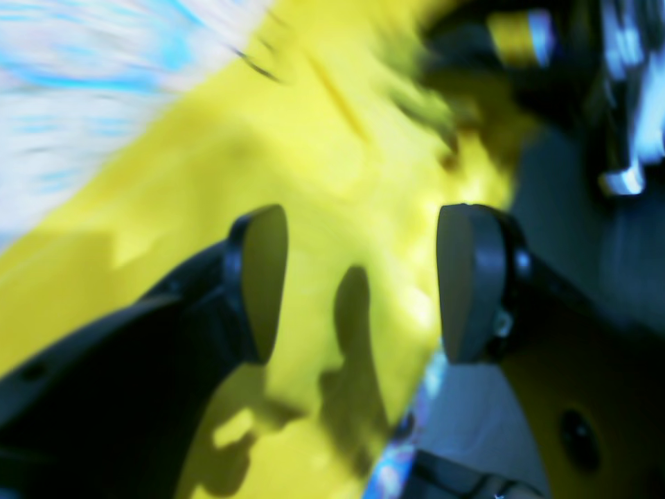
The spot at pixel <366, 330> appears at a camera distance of 0.223 meters.
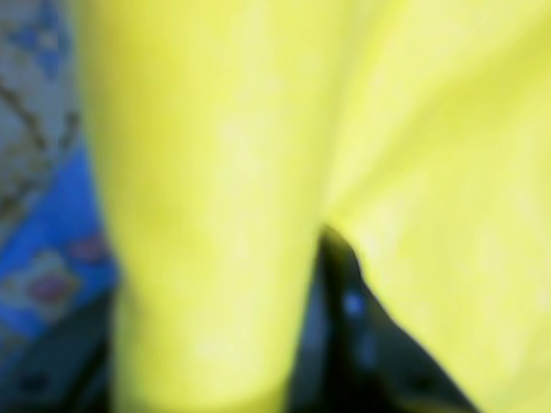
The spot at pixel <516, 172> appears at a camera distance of 0.183 meters.
